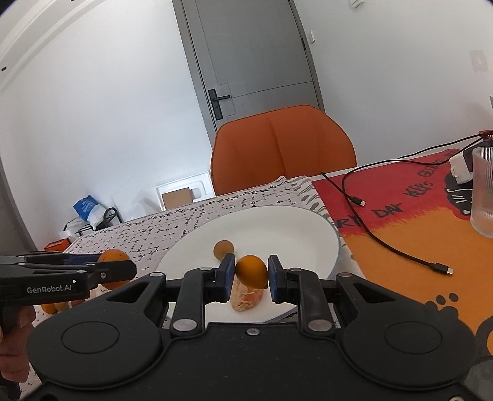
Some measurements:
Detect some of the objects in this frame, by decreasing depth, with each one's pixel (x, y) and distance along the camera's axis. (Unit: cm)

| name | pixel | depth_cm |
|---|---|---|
| brown cardboard box | [174, 199] | 175.1 |
| blue plastic bag | [88, 209] | 162.9 |
| gray door | [251, 59] | 143.3 |
| orange chair | [256, 150] | 74.5 |
| white plate | [302, 238] | 26.7 |

